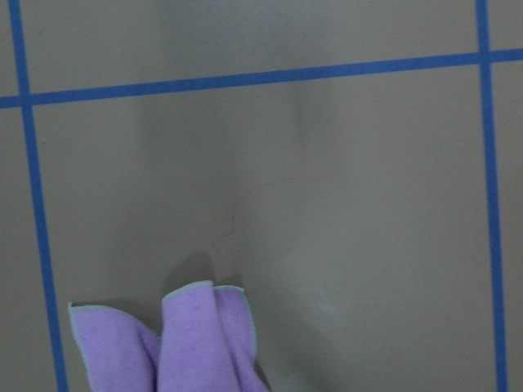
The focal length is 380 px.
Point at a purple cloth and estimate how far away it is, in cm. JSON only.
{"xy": [204, 353], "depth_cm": 29.7}
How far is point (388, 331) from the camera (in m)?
0.341
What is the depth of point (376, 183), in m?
0.331
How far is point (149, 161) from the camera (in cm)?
33.4
